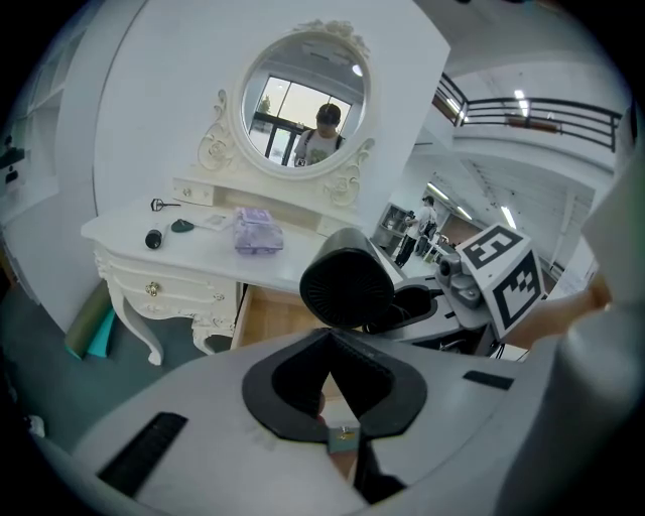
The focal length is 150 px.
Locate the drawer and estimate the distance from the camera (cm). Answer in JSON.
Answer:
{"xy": [271, 318], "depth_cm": 35.0}

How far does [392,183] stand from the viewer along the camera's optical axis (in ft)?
2.11

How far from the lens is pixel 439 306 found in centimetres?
12.4

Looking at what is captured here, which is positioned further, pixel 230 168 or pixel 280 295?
pixel 230 168

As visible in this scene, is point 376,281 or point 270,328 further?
point 270,328

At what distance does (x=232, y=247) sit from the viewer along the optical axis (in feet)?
1.02

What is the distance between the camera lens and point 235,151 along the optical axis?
1.456 feet

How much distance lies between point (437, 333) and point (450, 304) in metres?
0.03

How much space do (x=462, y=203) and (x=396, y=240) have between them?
8.471 feet

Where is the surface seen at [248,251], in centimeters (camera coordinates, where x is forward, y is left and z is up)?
(30.1, 16.1, 1.1)

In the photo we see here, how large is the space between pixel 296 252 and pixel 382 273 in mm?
318

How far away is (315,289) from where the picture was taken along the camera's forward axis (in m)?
0.11

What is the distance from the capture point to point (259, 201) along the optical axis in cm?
52.8

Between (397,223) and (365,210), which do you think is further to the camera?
(397,223)

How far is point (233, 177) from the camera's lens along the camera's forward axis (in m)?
0.49

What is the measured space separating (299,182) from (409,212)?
3.93 metres

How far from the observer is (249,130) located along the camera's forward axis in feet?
1.48

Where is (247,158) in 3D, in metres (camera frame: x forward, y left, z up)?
(0.463, 0.281, 0.356)

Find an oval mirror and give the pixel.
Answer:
(305, 112)
